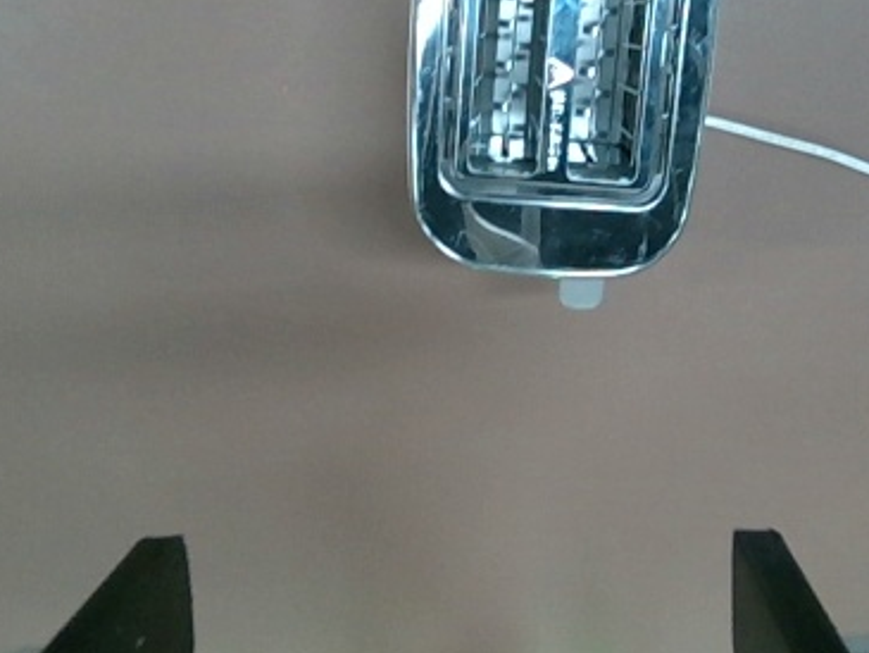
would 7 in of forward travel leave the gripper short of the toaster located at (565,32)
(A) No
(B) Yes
(B)
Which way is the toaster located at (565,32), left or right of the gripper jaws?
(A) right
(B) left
(A)
